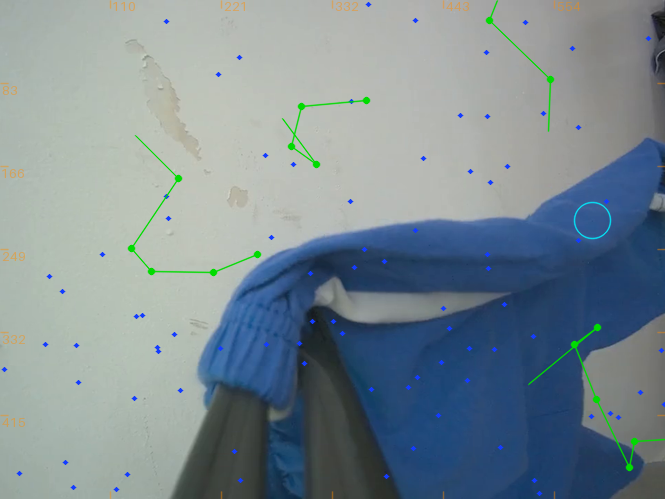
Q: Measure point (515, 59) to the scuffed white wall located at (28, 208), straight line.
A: 51.8cm.
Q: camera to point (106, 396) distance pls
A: 20.2cm.
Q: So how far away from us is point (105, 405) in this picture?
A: 20.2cm.
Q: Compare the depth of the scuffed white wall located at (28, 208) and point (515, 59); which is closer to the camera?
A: The scuffed white wall located at (28, 208).
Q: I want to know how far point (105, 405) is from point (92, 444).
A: 2.6cm.
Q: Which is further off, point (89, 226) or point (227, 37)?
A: Point (227, 37).
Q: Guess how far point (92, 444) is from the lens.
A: 19.9cm.
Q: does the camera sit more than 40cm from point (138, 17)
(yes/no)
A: No.
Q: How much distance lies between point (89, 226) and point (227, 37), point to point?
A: 18.4cm.
